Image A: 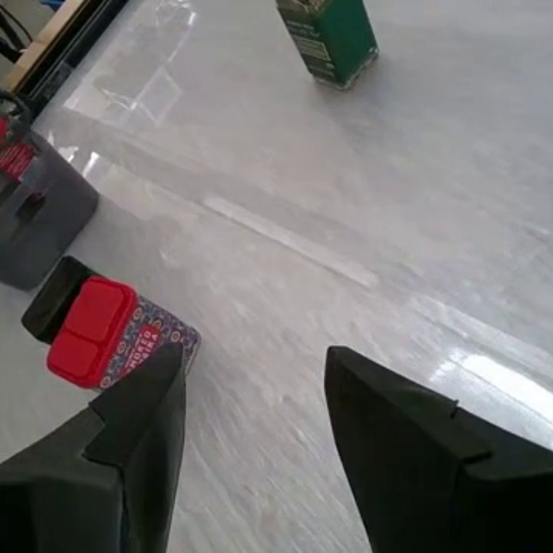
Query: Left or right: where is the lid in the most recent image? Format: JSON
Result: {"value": "left"}
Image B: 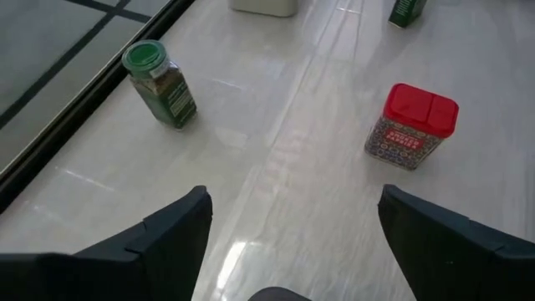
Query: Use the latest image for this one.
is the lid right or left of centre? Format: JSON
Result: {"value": "right"}
